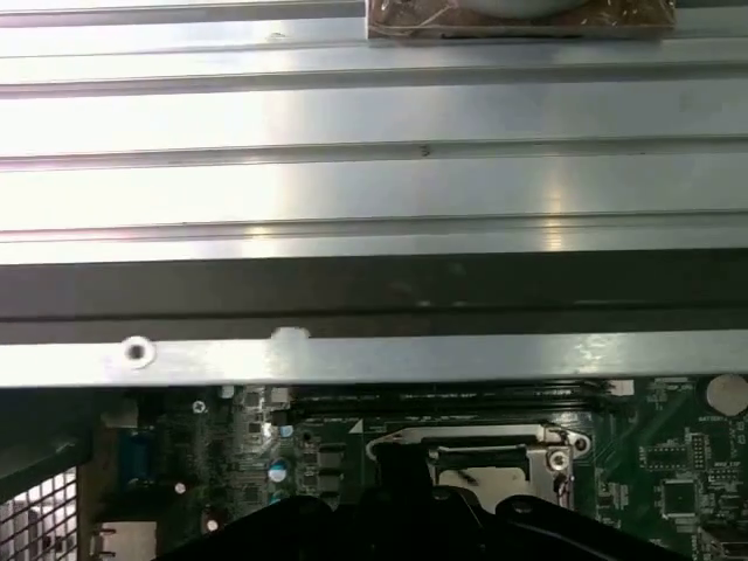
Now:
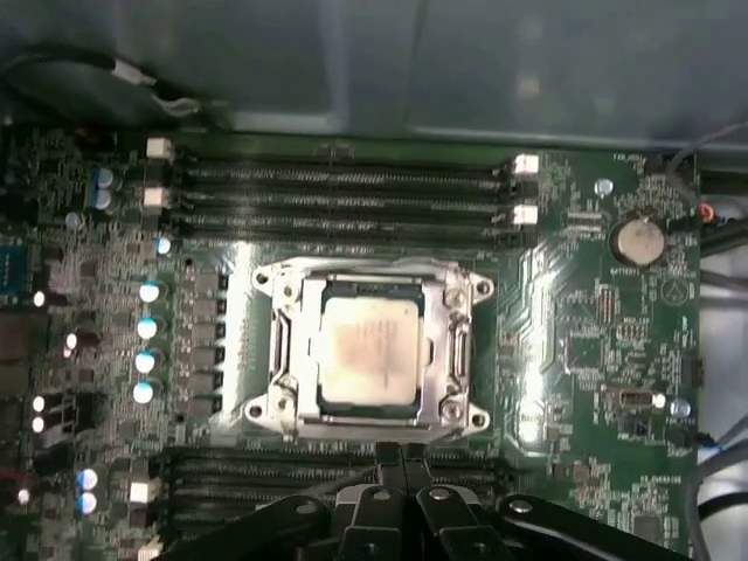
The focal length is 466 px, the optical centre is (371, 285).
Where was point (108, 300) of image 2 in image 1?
[235, 477]
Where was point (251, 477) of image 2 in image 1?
out of view
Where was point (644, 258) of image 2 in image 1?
[732, 411]
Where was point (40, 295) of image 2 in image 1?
[180, 486]
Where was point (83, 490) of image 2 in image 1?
out of view
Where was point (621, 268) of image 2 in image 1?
[709, 416]
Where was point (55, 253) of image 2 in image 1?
[184, 436]
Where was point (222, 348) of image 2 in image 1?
hidden
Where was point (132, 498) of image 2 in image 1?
out of view
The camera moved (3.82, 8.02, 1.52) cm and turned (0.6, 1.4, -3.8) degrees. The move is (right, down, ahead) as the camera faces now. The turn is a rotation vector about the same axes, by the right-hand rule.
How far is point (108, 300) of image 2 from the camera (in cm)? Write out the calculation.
In image 1: (235, 477)
Lens distortion: small
With the camera's turn undone = (235, 477) rotated by (-0.6, -1.4, 3.8) degrees = (209, 474)
Shift in y = 474 - 300 = 174 px
Pixels from centre = 474 - 285 = 189 px
Depth = (focal length · move down - pixels from centre · move ahead) / shift = (466 · 8.02 - 189 · 1.52) / 174 = (3737.32 - 287.28) / 174 = 3450.04 / 174 = 19.8 cm
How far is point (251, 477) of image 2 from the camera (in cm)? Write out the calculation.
In image 1: out of view, so can't triangulate
Estimated depth ≈ 19.1 cm
